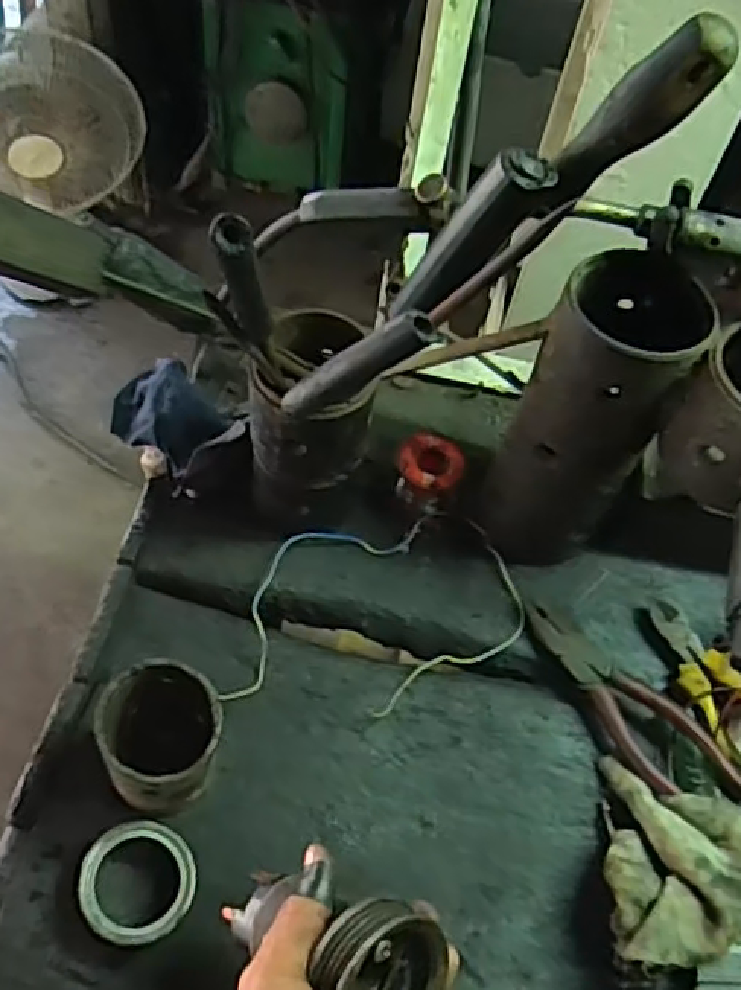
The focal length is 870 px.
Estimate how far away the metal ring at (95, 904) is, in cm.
50.8
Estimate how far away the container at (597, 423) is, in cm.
60.1
